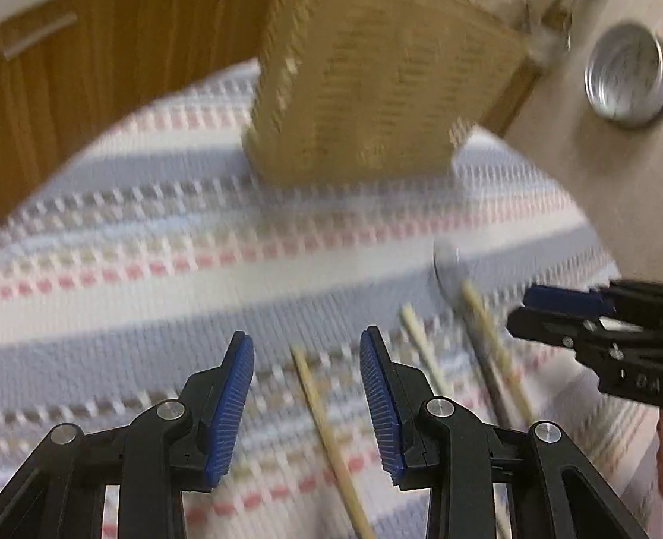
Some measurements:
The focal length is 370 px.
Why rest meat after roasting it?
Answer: Resting lets the juices settle so the meat stays moist when it is cut.
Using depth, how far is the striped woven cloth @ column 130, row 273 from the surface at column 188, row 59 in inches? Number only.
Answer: 36.1
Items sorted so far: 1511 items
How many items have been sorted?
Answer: So far, 1511 items have been sorted.
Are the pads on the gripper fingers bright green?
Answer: No, the pads on the gripper fingers are blue.
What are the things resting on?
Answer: A striped woven cloth
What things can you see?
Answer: There are thin wooden sticks, a grey utensil, a tan basket, a round metal item, a striped cloth and black grippers with blue pads.
